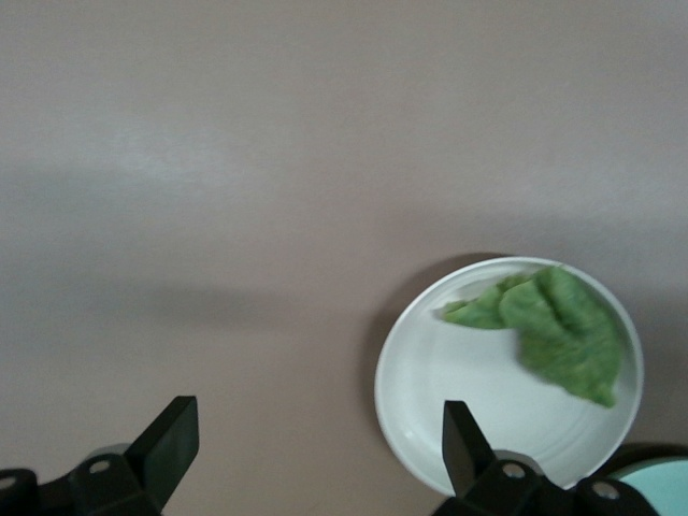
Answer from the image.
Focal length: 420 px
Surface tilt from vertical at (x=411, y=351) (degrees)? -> 71
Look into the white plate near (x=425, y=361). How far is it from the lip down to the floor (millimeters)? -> 19
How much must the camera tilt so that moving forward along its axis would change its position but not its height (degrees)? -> 82
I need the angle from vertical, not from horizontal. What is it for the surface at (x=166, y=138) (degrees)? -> 90
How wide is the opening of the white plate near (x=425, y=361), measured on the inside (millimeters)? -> 192
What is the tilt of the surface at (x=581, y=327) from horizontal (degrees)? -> 15
